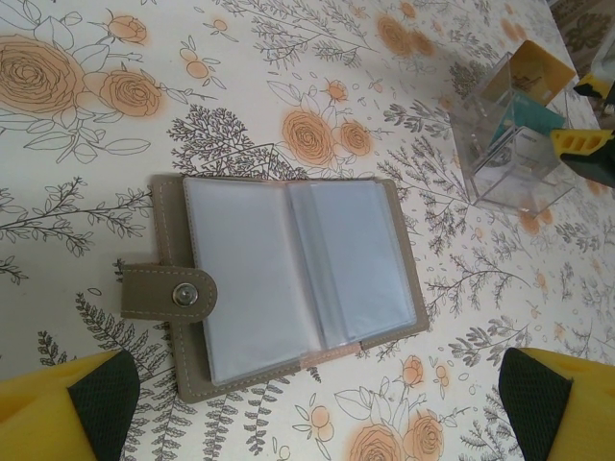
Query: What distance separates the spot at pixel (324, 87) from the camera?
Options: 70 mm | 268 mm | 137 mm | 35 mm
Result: 268 mm
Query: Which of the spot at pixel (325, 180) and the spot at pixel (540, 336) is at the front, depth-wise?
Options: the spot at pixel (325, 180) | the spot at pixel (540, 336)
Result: the spot at pixel (325, 180)
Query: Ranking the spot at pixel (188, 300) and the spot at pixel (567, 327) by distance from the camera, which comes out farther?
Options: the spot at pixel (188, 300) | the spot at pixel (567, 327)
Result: the spot at pixel (567, 327)
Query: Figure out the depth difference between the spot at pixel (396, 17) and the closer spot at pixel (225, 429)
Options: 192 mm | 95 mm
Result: 192 mm
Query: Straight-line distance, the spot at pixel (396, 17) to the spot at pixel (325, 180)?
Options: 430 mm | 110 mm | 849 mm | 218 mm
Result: 218 mm
